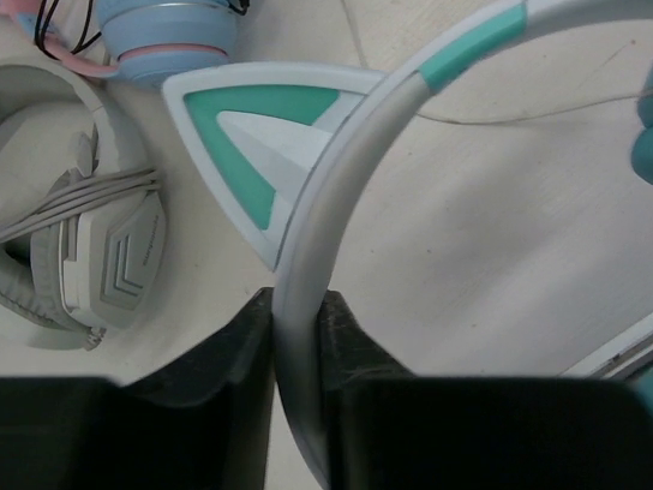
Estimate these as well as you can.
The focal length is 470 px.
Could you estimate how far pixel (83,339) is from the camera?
33.8 centimetres.
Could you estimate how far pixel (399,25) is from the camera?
31.7 centimetres.
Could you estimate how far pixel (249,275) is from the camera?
37.1 centimetres.
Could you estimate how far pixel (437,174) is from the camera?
33.4 centimetres.
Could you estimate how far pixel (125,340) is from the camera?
40.0 centimetres.
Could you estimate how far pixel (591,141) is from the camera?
31.5 centimetres.
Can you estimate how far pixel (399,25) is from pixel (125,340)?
33.0 centimetres.
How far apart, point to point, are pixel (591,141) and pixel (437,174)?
10.2 centimetres.
